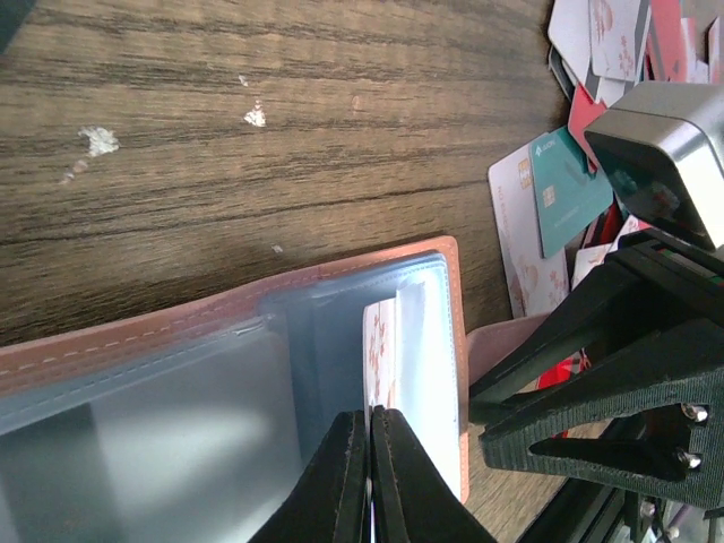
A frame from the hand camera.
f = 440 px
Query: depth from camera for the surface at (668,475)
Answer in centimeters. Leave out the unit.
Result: 14.2
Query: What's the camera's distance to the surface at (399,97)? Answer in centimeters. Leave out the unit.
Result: 13.2
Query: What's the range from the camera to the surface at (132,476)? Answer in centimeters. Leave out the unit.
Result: 8.2
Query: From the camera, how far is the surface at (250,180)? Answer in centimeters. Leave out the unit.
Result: 10.1
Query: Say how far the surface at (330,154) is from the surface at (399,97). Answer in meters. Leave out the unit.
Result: 0.033
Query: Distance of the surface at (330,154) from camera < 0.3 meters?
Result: Yes.
